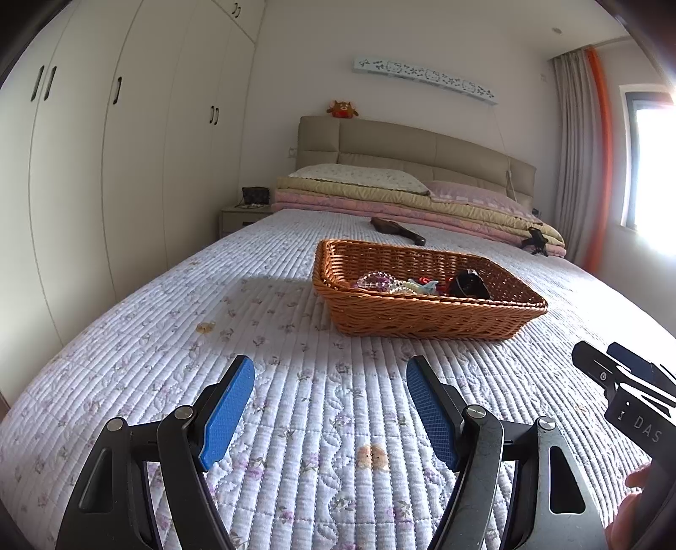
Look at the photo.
How far into the scene is the surface at [308, 324], counting from the camera?
Answer:
Roughly 28 cm.
How far off is the surface at [324, 77] from the surface at [534, 163]?
Answer:
Looks like 190 cm.
When you look at this photo, can you tell me which of the two, the surface at [226, 274] or the surface at [534, 163], is positioned farther away from the camera that took it?
Answer:
It's the surface at [534, 163].
I'm trying to figure out if the surface at [175, 144] or the surface at [324, 77] is closer to the camera. Which?
Answer:
It looks like the surface at [175, 144] is nearer.
